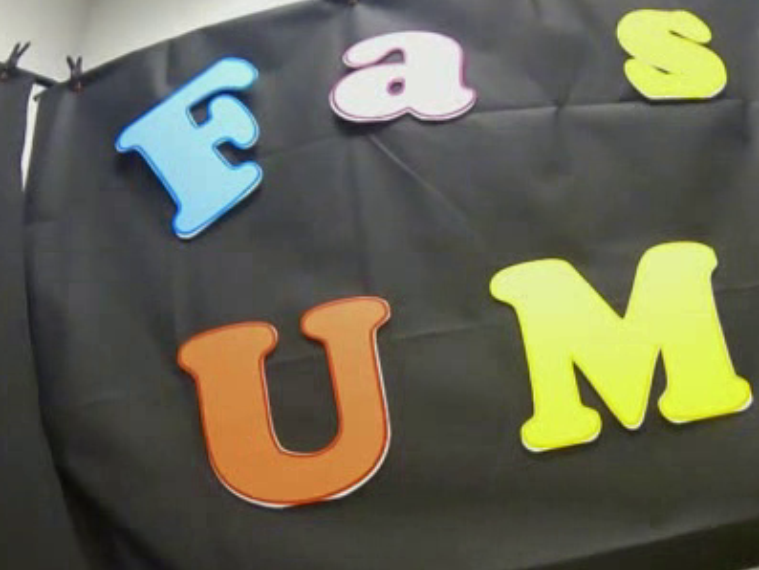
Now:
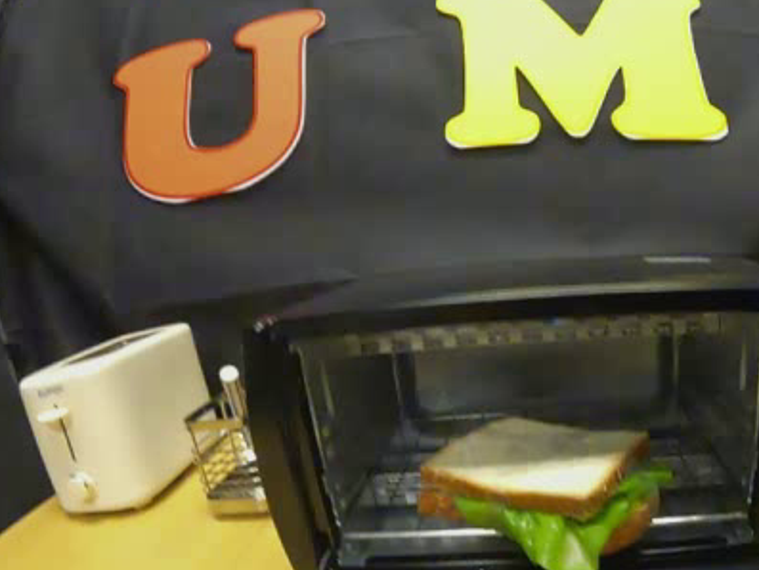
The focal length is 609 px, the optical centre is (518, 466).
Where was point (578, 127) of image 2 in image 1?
[632, 419]
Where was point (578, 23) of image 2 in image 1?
[618, 304]
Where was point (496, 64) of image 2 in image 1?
[555, 359]
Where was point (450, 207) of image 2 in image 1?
[531, 505]
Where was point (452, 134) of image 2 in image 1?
[527, 439]
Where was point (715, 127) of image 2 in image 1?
[743, 398]
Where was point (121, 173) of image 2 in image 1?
[209, 471]
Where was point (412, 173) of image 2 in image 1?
[493, 475]
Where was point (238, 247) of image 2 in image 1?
[344, 552]
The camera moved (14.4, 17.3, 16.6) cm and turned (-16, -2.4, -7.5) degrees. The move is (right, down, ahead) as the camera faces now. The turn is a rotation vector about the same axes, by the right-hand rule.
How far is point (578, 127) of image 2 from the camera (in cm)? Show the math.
In image 1: (632, 419)
Lens distortion: too large to triangulate
Depth by eye ≈ 60.8 cm
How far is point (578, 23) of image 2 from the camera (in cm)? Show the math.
In image 1: (618, 304)
Lens distortion: too large to triangulate
Depth by eye ≈ 56.1 cm
